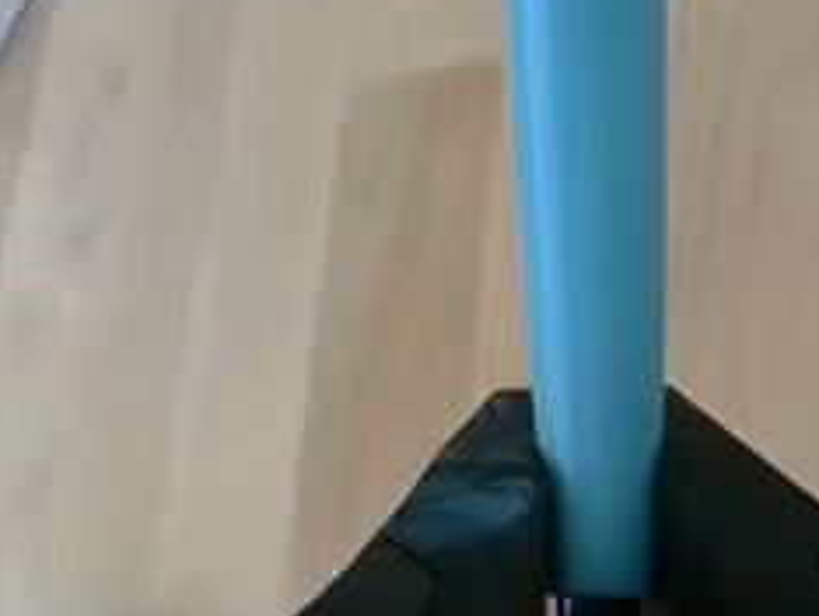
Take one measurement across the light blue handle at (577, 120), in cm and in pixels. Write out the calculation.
True span ≈ 1.3 cm
Endpoints: (516, 120), (663, 121)
Span in pixels = √((663 - 516)² + (121 - 120)²) = 147 px
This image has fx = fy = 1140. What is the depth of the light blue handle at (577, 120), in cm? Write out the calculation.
Depth = focal length × true span / span in pixels = 1140 × 1.3 / 147 = 10.1 cm
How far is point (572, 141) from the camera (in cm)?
9.6
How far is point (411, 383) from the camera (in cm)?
25.9
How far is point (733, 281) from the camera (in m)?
0.222
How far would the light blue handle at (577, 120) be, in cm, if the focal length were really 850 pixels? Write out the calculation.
Depth = focal length × true span / span in pixels = 850 × 1.3 / 147 = 7.5 cm
